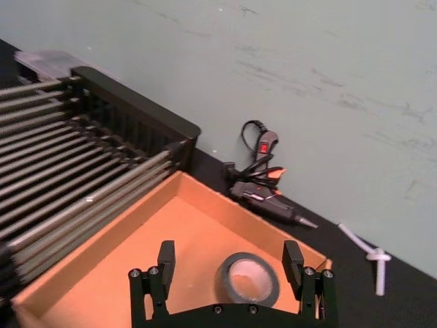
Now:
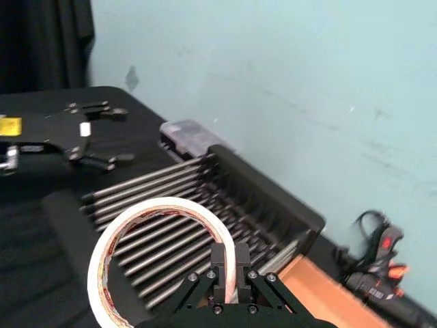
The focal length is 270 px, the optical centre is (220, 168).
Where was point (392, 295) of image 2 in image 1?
[271, 196]
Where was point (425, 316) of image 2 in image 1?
[299, 210]
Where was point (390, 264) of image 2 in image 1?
[269, 169]
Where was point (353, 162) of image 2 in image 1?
[229, 72]
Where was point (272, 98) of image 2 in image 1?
[143, 9]
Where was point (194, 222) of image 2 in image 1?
[60, 154]
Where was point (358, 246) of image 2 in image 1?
[244, 161]
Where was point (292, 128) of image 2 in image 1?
[168, 44]
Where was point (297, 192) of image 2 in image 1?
[183, 117]
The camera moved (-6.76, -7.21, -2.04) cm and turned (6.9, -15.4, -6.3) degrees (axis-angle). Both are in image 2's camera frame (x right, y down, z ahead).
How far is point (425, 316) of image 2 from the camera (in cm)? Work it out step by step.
Match in image 1: (299, 210)
Lens distortion: small
With the camera's turn undone = (299, 210) rotated by (-6.9, 15.4, 6.3) degrees = (383, 266)
Parallax in y = 266 − 316 = -50 px
Pixels from centre = 266 − 168 = 98 px
Depth = (focal length × move down − pixels from centre × move ahead) ÷ parallax = (270 × (-7.21) − 98 × (-2.04)) ÷ (-50) = (-1946.7 − (-199.92)) ÷ (-50) = -1746.78 ÷ (-50) = 34.9 cm
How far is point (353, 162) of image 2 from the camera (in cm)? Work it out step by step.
Match in image 1: (229, 72)
Lens distortion: small
With the camera's turn undone = (229, 72) rotated by (-6.9, 15.4, 6.3) degrees = (312, 109)
Parallax in y = 109 − 162 = -53 px
Pixels from centre = 109 − 168 = -59 px
Depth = (focal length × move down − pixels from centre × move ahead) ÷ parallax = (270 × (-7.21) − (-59) × (-2.04)) ÷ (-53) = (-1946.7 − 120.36) ÷ (-53) = -2067.06 ÷ (-53) = 39.0 cm
